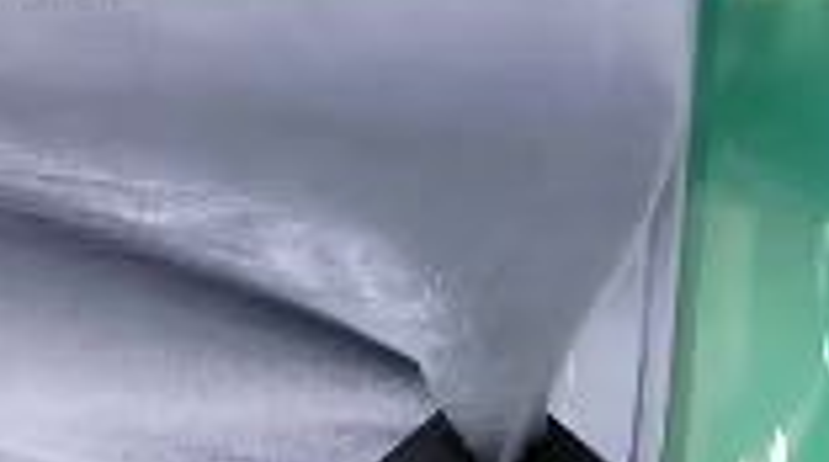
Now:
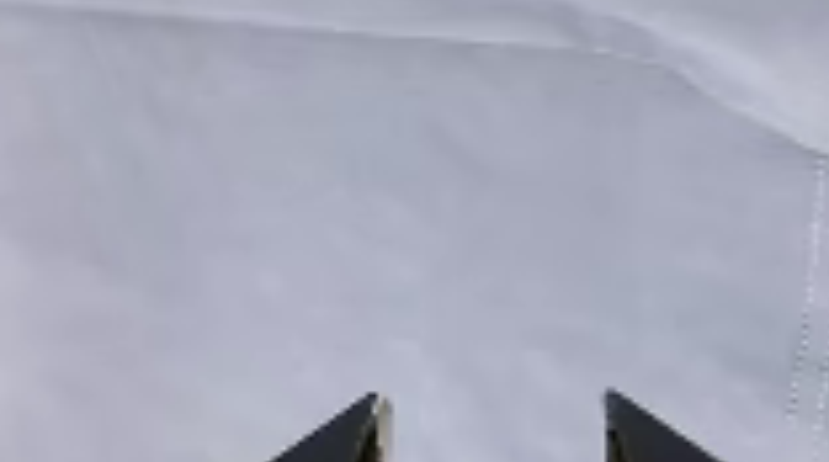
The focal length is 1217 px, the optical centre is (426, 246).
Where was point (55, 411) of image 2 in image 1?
out of view
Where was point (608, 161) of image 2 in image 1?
out of view
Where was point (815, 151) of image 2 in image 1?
out of view
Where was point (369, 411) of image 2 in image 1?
on the gripper
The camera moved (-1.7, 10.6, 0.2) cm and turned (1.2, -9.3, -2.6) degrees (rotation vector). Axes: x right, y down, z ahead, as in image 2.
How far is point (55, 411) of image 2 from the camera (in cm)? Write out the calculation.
Match in image 1: out of view, so can't triangulate
Depth ≈ 42.5 cm
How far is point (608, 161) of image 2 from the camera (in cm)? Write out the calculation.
Match in image 1: out of view, so can't triangulate
Depth ≈ 30.9 cm
